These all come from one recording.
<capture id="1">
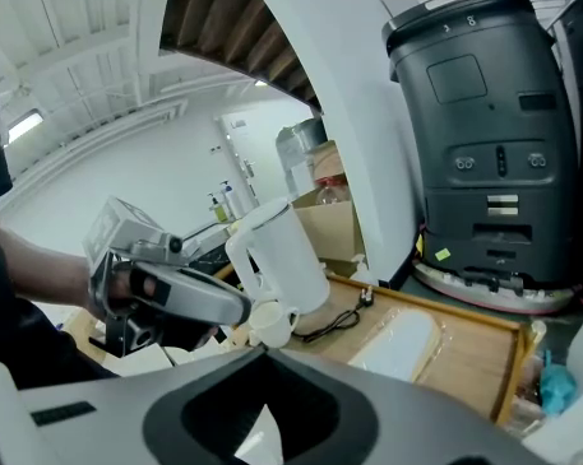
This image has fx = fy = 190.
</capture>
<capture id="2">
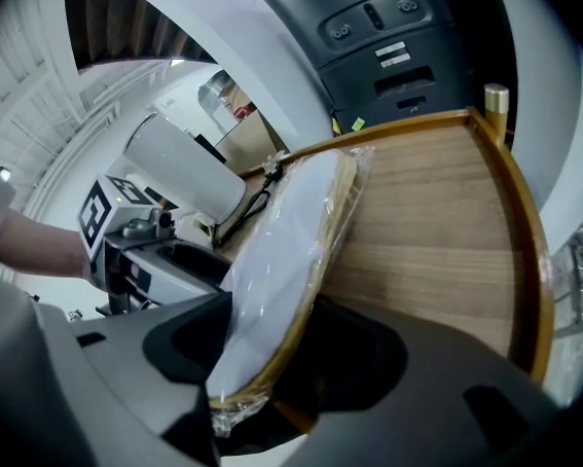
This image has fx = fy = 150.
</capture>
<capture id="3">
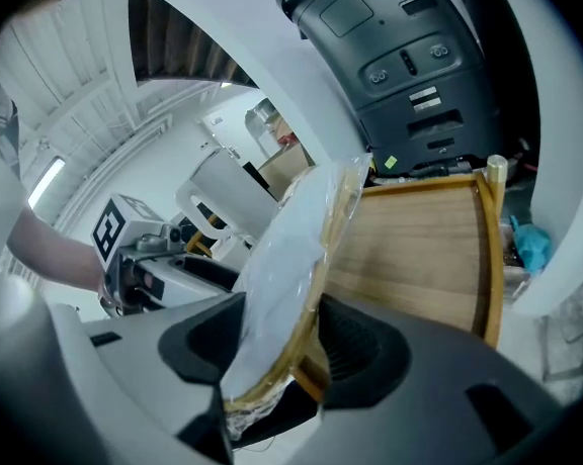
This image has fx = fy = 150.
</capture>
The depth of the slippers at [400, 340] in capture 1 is 10 in.
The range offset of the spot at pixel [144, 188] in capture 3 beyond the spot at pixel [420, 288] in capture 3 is 78 in.
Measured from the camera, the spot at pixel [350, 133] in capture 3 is 29 in away.
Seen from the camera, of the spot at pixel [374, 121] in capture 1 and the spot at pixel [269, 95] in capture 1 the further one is the spot at pixel [269, 95] in capture 1.
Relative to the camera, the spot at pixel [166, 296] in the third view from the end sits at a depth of 5 in.
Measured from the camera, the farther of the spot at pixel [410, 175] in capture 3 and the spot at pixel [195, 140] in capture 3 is the spot at pixel [195, 140] in capture 3.
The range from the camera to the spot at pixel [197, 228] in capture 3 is 13 in.
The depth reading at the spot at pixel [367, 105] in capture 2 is 17 in.
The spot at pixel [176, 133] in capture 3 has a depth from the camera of 90 in.
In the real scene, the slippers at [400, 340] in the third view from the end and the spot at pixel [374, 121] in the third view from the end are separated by 30 in, point to point.
